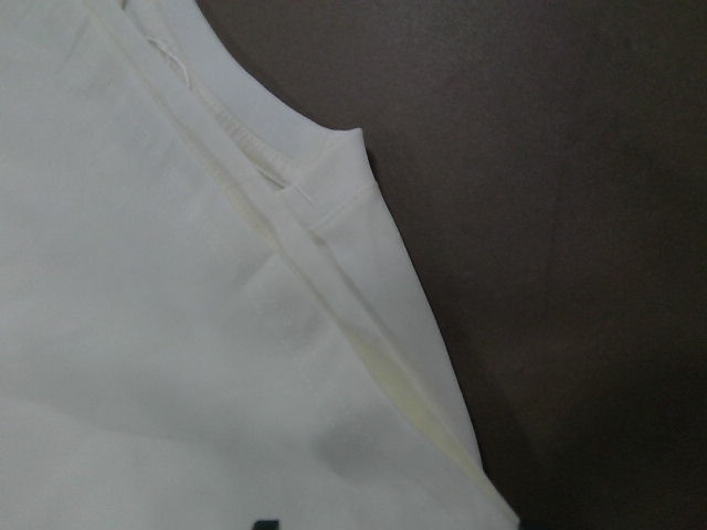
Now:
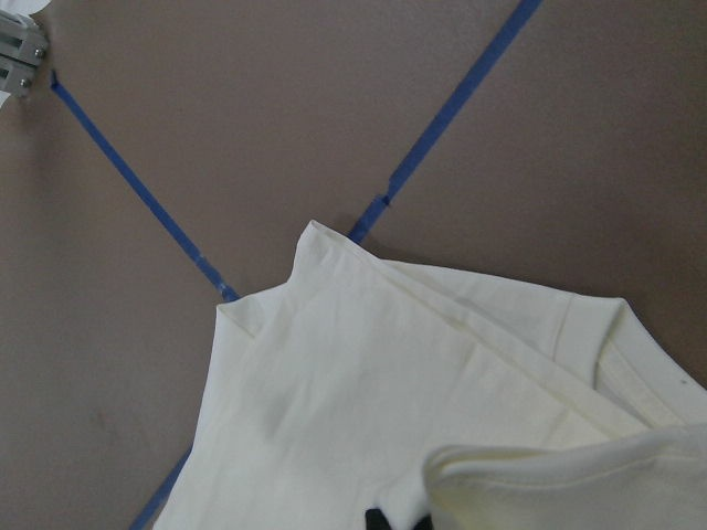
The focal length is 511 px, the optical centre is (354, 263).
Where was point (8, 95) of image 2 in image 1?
out of view
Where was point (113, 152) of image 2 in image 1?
out of view
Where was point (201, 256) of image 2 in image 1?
out of view
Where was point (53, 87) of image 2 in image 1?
out of view
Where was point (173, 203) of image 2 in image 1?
out of view
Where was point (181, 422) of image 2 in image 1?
out of view
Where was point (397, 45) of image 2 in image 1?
out of view
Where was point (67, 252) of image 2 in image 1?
out of view
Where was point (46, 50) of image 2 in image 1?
out of view
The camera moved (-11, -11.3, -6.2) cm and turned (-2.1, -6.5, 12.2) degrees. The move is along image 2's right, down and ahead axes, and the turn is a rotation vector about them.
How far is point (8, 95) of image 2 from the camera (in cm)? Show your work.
In image 1: out of view, so can't triangulate
Depth by eye: about 52.9 cm
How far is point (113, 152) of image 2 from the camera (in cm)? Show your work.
In image 1: out of view, so can't triangulate
Depth by eye: about 44.1 cm
